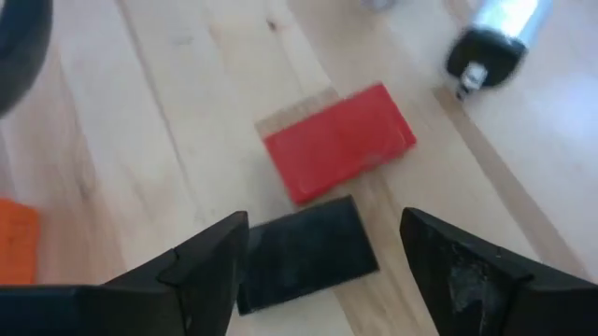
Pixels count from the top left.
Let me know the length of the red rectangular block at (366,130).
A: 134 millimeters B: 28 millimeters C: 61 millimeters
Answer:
C
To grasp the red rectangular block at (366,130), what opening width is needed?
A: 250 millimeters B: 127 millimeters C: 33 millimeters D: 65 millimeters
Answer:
C
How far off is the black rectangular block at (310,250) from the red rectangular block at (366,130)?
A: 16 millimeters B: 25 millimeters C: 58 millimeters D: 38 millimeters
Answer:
C
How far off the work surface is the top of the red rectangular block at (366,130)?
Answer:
17 millimeters
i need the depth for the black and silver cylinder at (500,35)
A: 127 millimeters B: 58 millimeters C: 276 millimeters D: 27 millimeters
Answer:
A
